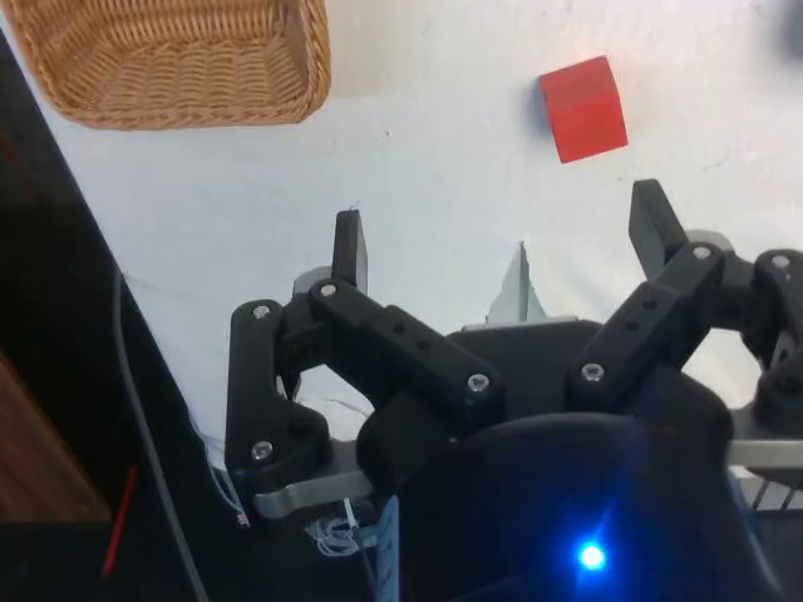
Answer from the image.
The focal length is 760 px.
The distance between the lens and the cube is 53.6 cm.
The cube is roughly 5.1 cm across.
